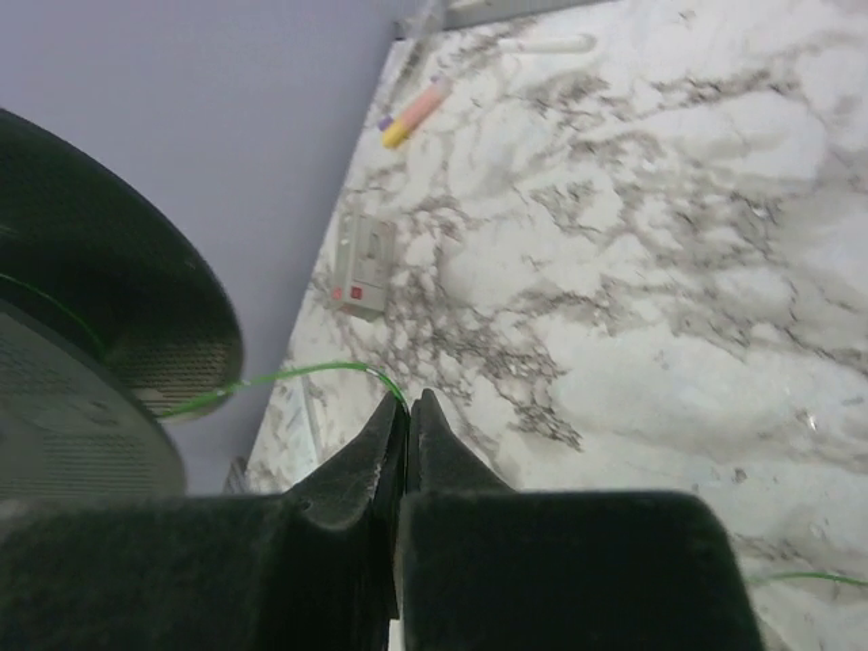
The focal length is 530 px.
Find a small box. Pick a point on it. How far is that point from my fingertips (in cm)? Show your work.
Where the fingertips would meet: at (417, 399), depth ~ 14.9 cm
Small box: at (366, 238), depth ~ 60.7 cm
Ahead = object depth - fingertip depth = 60.7 - 14.9 = 45.8 cm
Right of the fingertips ~ -7.5 cm
Down from the fingertips ~ -12.4 cm
Distance = sqrt(ahead**2 + right**2 + down**2) = sqrt(45.8**2 + (-7.5)**2 + (-12.4)**2) = 48.0 cm
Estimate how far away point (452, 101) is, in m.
0.592
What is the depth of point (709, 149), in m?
0.334
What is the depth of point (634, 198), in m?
0.372
